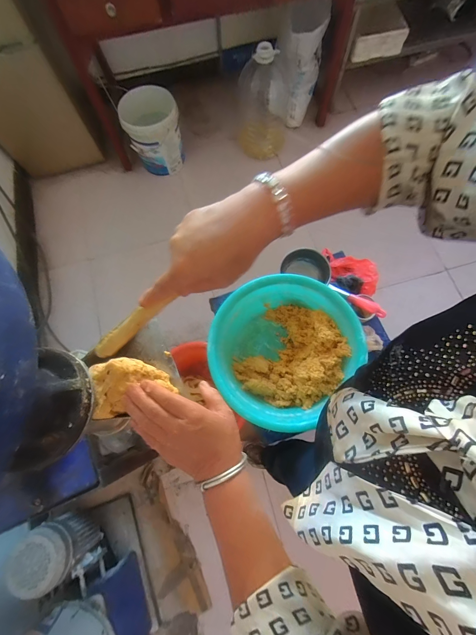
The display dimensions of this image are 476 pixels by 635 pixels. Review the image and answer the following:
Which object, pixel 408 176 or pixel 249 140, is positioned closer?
pixel 408 176

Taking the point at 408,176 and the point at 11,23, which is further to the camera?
the point at 11,23

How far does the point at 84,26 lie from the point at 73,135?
785 mm

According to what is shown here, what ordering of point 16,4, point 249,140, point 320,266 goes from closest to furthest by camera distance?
point 320,266, point 16,4, point 249,140

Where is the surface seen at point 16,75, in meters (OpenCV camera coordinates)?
(-1.195, -1.302, 1.527)

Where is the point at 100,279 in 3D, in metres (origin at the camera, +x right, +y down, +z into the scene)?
(-0.822, -0.230, 1.697)

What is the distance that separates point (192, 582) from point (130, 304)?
1.312 meters

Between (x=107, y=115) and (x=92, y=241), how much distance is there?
29.77 inches

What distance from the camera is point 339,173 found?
263 mm

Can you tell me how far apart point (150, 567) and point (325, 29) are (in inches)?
106.99

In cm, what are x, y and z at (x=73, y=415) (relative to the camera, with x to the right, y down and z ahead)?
(-19.5, 11.6, 33.5)

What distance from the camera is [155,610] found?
1.153 m

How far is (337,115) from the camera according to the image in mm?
2184

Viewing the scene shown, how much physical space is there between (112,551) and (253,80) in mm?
2551

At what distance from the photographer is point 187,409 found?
13.22 inches

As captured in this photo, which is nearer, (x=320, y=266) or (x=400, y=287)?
(x=320, y=266)

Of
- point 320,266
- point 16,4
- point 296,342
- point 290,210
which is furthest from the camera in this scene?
point 16,4

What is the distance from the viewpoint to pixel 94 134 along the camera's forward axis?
1854 mm

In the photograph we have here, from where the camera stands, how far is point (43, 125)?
1780 millimetres

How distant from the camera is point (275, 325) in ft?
3.260

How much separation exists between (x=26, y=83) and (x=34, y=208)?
694 mm

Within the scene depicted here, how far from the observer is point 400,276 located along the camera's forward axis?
4.531ft

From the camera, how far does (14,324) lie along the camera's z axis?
0.157m
